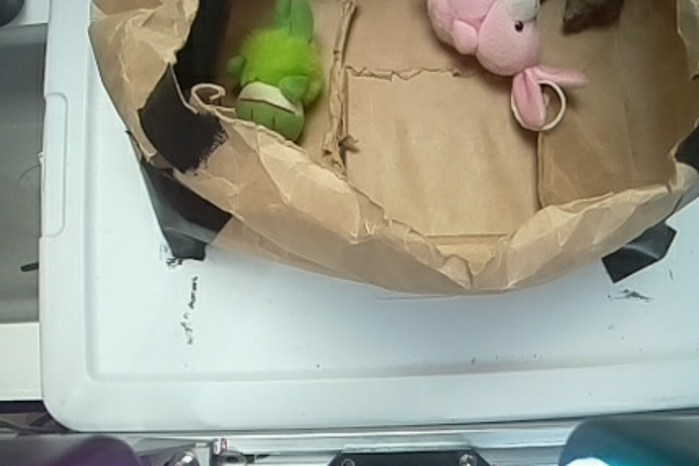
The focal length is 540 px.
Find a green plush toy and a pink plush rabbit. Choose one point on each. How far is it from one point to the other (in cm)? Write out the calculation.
Green plush toy: at (276, 67), depth: about 26.0 cm
Pink plush rabbit: at (480, 8), depth: about 26.3 cm
Offset in the image plane: about 10.6 cm
Depth offset = 26.3 - 26.0 = 0.3 cm
Total distance = sqrt(offset in the image plane^2 + depth offset^2) = sqrt(10.6^2 + 0.3^2) = 10.6 cm
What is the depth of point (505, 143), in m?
0.285
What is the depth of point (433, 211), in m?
0.283
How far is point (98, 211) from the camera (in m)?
0.295
